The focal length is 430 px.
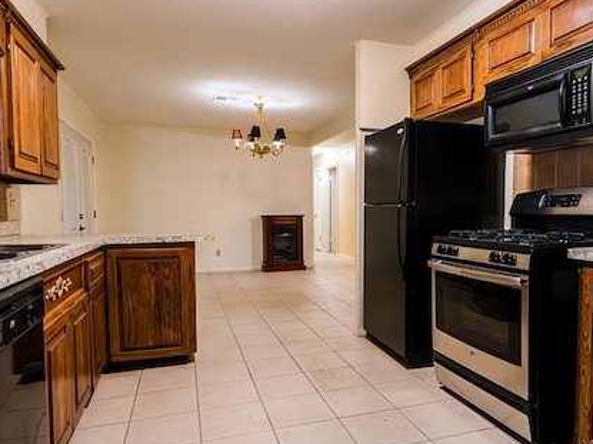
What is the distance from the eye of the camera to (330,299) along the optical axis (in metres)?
4.95

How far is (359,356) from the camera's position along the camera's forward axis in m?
3.00

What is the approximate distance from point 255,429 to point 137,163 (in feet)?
18.5

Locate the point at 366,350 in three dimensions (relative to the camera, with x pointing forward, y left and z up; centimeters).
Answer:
(312, -52, -95)

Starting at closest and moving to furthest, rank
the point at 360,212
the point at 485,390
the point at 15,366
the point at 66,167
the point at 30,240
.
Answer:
the point at 15,366 → the point at 485,390 → the point at 30,240 → the point at 360,212 → the point at 66,167

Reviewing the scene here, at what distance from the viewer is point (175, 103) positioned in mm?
5553

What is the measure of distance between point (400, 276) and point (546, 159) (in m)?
1.09

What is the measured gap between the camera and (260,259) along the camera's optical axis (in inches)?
290

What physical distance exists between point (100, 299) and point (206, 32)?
6.92 feet

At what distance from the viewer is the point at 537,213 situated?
2.34 metres

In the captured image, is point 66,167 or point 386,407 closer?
point 386,407

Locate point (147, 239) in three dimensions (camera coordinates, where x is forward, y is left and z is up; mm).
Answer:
(2744, 944, -114)

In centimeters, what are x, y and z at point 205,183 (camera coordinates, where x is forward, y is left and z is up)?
(709, 149, 62)

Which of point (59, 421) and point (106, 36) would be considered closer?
point (59, 421)

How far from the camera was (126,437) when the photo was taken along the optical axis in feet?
6.38

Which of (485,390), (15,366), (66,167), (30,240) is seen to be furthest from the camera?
(66,167)

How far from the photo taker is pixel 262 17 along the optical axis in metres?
3.08

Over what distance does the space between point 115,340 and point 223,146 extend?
16.0ft

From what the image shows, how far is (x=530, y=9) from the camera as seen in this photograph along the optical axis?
2.34 meters

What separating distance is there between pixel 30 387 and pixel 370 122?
282cm

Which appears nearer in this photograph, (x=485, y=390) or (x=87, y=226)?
(x=485, y=390)

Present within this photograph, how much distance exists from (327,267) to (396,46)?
4651mm

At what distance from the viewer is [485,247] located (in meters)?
2.02
